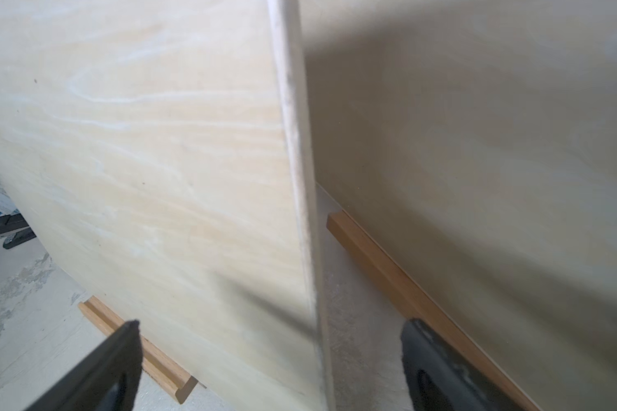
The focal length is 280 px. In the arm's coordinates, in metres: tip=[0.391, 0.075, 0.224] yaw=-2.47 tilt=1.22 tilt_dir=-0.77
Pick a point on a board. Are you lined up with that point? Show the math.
Board: at (110, 58)
Where the gripper would land if it went straight down: (292, 355)
Offset right in the image ≈ -0.027 m
Offset up in the image ≈ 0.058 m
Image right, in the arm's axes = (cos(yaw), sin(yaw)) = (cos(-2.47), sin(-2.47)) = (-0.783, -0.622)
Image up, in the arm's axes = (-sin(yaw), cos(yaw)) = (0.622, -0.783)
Move = offset right × image right + offset up × image up = -0.027 × (-0.783, -0.622) + 0.058 × (0.622, -0.783) = (0.057, -0.029) m
Target = tip + move = (0.391, 0.075) + (0.057, -0.029) = (0.448, 0.046) m
Distance to move = √(0.057² + (-0.029)²) = 0.064 m
Lined up (within 0.02 m)? 0.064 ≥ 0.02, so no
